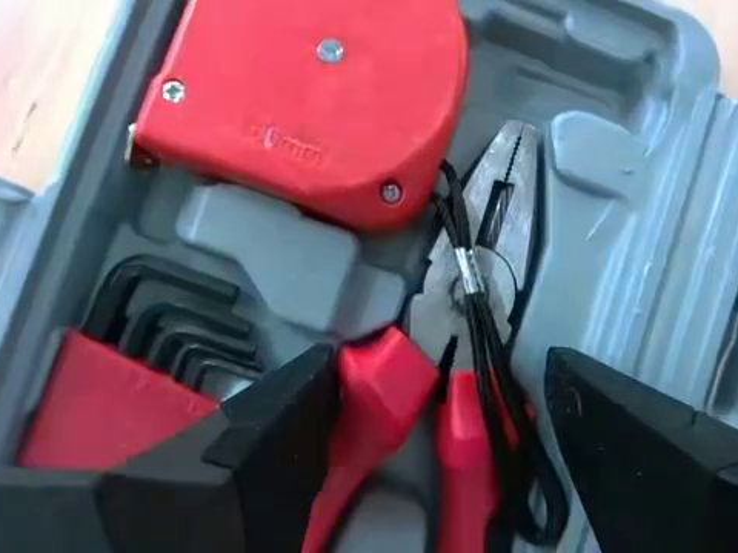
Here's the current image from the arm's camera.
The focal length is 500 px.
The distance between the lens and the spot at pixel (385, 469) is 4.0 inches.
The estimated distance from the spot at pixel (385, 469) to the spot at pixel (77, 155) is 3.2 inches.
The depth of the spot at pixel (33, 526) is 1.5 inches.
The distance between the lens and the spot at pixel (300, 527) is 3.1 inches.
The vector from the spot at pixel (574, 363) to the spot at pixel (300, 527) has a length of 2.2 inches.
